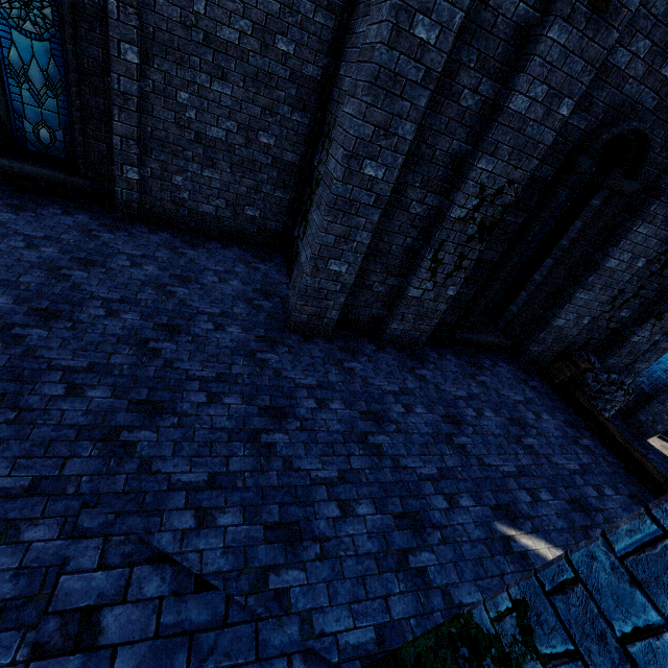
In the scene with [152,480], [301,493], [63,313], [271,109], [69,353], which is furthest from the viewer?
[271,109]

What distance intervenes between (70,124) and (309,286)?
577 centimetres

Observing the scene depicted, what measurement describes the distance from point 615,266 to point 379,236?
5043 millimetres

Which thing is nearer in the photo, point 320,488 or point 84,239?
point 320,488

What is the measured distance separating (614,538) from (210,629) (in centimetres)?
294

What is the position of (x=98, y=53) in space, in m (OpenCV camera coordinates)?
(-4.04, -4.81, 5.74)

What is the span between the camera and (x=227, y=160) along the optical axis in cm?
697

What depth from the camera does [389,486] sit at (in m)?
4.18

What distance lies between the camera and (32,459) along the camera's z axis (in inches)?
123

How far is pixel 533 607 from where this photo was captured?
139 centimetres

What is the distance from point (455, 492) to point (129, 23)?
8.72 meters

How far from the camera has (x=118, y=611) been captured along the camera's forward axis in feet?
8.39

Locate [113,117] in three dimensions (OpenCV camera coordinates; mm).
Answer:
(-4033, -3956, 6102)

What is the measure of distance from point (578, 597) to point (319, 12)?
26.7 ft

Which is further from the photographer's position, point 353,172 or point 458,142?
point 458,142

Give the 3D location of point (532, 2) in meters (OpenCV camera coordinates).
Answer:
(2.37, -3.95, 3.98)

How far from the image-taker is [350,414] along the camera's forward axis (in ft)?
16.1

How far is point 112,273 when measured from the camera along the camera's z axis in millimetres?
5613

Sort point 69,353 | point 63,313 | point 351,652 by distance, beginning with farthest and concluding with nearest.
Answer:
point 63,313, point 69,353, point 351,652

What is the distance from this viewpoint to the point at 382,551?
11.6 ft

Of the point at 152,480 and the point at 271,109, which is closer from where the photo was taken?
the point at 152,480

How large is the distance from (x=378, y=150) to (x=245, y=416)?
3.87 metres

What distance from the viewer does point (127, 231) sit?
6.84m
